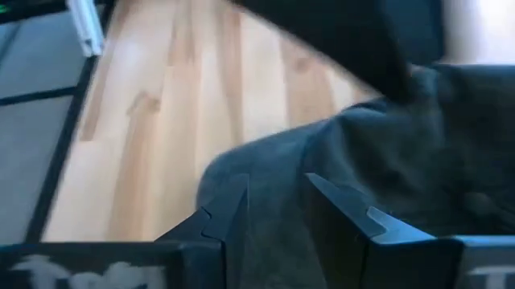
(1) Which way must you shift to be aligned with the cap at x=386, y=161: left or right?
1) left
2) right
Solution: 2
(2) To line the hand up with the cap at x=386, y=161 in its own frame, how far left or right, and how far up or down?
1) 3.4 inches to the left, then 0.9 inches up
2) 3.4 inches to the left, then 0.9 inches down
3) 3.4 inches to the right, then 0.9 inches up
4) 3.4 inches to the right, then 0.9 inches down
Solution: 4
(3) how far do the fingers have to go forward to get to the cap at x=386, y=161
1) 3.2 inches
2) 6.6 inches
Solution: 1
